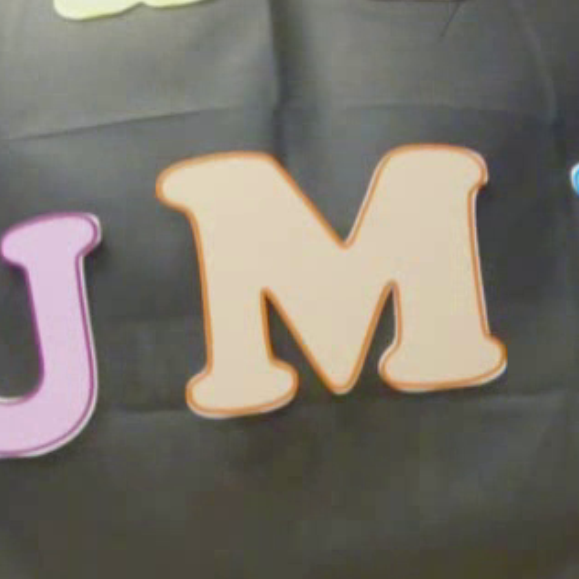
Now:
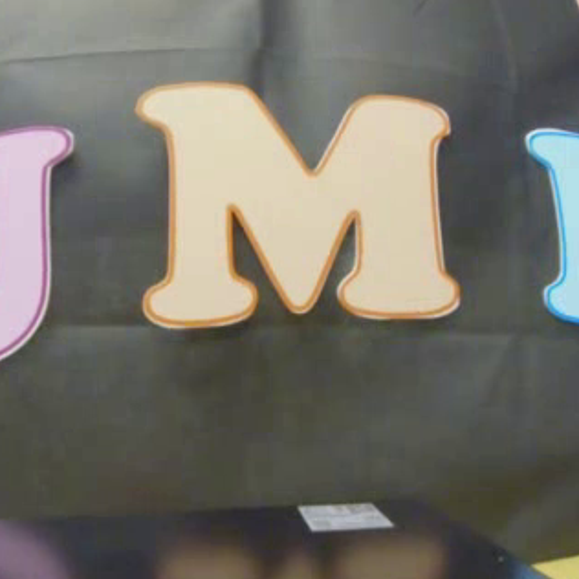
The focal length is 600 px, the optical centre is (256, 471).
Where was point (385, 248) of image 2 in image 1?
[425, 317]
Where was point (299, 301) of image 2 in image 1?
[340, 381]
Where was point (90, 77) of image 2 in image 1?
[109, 149]
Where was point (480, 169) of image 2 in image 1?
[524, 213]
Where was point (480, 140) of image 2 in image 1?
[522, 181]
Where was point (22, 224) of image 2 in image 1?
[63, 315]
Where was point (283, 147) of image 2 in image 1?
[311, 218]
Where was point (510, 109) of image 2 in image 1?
[551, 141]
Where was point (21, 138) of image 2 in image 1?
[48, 226]
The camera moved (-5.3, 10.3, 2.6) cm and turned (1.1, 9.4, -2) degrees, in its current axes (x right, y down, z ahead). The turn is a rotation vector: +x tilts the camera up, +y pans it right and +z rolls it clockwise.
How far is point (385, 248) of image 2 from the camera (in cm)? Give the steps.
Match in image 1: (425, 317)
Lens distortion: too large to triangulate
Estimated depth ≈ 59.7 cm
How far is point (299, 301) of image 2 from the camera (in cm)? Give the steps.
Match in image 1: (340, 381)
Lens distortion: too large to triangulate
Estimated depth ≈ 60.0 cm
